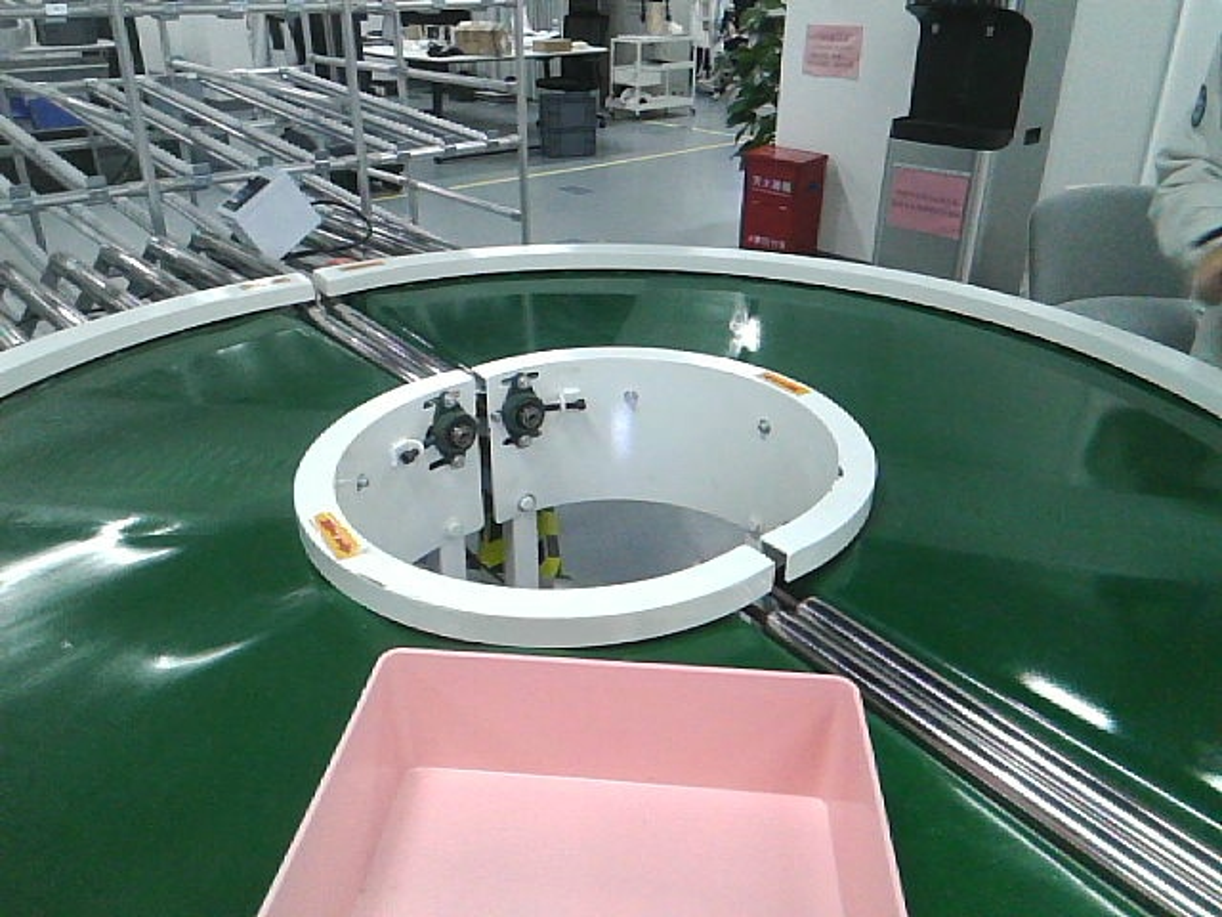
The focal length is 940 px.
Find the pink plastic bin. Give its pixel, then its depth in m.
(445, 761), 0.679 m
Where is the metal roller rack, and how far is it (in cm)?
(151, 151), 219.3 cm
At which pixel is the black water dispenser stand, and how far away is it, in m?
(959, 176), 3.210 m
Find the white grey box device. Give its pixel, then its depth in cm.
(272, 209), 200.8 cm
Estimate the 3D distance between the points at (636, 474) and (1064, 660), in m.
0.69
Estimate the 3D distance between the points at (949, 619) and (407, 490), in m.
0.67
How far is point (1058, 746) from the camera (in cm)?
72.4
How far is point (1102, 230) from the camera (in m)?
2.12
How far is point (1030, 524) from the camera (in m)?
0.99
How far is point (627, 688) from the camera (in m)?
0.64
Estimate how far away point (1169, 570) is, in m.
0.92
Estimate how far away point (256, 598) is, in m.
0.88
